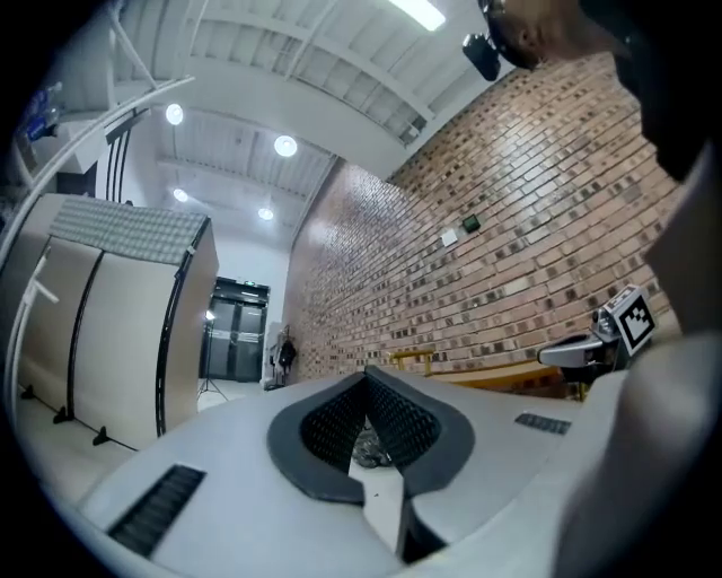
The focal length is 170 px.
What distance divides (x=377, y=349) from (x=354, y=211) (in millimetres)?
1740

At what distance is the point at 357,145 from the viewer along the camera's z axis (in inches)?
53.26

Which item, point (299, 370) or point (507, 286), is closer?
point (507, 286)

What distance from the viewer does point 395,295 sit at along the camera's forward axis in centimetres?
127.0

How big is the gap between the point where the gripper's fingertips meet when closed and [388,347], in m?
1.19

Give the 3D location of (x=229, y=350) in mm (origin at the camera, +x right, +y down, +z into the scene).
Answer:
(-3908, 1914, 4100)

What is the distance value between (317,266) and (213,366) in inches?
171.88

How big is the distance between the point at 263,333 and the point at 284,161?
5.23 metres

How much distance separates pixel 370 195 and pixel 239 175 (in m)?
5.15

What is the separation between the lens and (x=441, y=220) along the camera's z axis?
1034 mm

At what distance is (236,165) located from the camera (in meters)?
3.78

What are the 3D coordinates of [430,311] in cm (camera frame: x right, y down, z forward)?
(41.5, 15.5, 99.3)

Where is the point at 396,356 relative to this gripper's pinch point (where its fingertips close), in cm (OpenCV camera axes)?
(12.5, 22.2, 52.0)

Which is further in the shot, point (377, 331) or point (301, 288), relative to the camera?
point (301, 288)

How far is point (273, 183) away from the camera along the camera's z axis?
4.63 metres

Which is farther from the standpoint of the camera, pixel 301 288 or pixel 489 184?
pixel 301 288

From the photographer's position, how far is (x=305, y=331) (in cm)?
292.0

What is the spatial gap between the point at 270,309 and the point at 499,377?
19.034 feet

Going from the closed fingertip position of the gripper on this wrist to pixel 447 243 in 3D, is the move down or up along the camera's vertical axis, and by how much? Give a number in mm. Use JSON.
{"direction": "up", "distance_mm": 316}

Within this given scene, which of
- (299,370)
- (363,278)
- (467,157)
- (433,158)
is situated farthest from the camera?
(299,370)

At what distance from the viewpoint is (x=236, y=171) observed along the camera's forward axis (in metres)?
3.94

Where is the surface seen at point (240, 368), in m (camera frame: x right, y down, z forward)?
(-3.571, 2.444, 4.102)

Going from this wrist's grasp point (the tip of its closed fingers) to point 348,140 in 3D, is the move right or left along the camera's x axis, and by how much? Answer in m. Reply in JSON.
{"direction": "left", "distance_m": 0.142}

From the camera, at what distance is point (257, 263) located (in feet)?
17.46

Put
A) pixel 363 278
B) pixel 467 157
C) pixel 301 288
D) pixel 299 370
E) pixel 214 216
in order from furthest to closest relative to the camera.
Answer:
pixel 214 216 → pixel 301 288 → pixel 299 370 → pixel 363 278 → pixel 467 157

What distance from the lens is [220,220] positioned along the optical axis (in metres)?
4.91

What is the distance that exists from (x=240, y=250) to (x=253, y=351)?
11.212ft
